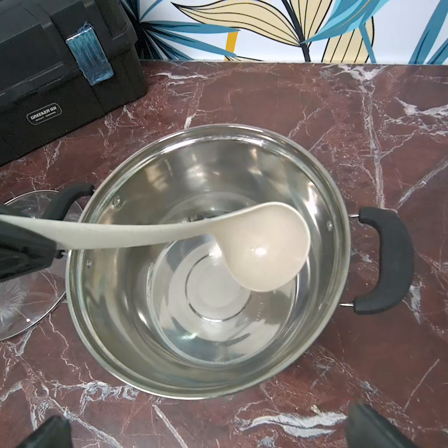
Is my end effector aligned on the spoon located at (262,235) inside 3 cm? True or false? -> false
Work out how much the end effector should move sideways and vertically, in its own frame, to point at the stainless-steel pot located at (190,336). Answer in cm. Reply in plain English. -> Move the gripper 2.2 cm left and 14.8 cm down.
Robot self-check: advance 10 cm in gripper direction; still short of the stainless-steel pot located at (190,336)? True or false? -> true
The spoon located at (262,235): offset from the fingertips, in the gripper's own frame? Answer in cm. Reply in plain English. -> The fingertips will meet the spoon located at (262,235) after a gripper-frame move of 5.0 cm right, 2.1 cm down and 19.2 cm forward.
